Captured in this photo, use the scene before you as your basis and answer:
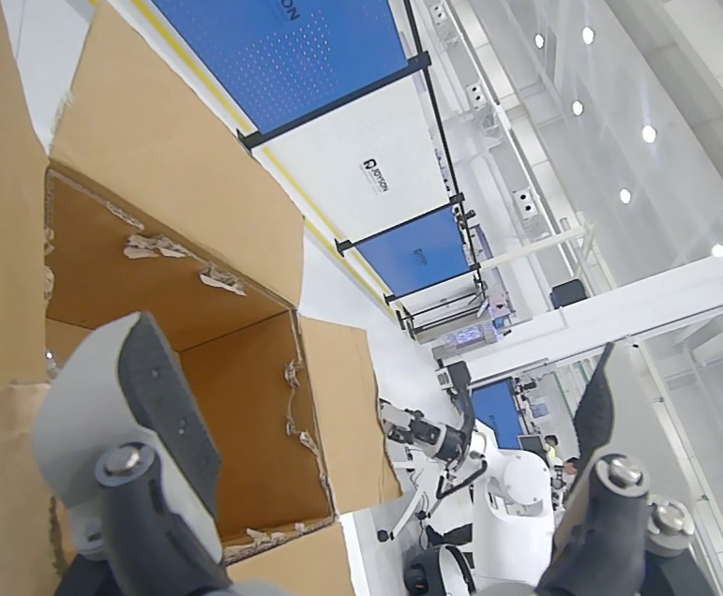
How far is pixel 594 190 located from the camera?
659.6 cm

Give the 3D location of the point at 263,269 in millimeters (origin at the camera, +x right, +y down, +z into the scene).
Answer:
(-96, -28, 452)

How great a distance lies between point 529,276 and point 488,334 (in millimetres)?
1467

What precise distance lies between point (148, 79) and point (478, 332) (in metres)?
5.492

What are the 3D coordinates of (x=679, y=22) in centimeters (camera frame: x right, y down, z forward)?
(362.7, -317.5, 493.0)

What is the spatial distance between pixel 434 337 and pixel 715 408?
13.185 ft

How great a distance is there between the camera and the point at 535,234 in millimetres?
6607

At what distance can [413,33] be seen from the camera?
2250mm

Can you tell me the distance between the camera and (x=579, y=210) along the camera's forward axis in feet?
21.566

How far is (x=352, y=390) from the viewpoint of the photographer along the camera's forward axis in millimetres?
564

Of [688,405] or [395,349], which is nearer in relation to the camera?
[395,349]

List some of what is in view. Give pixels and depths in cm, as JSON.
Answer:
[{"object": "box", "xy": [176, 254], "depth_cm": 36.5}]

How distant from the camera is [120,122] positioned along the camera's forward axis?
0.305 metres

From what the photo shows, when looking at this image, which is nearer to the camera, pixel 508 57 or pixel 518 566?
pixel 518 566

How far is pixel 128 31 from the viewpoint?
316 millimetres

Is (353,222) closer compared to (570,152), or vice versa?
(353,222)

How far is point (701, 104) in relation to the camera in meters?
4.984

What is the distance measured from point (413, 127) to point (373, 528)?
7.895ft
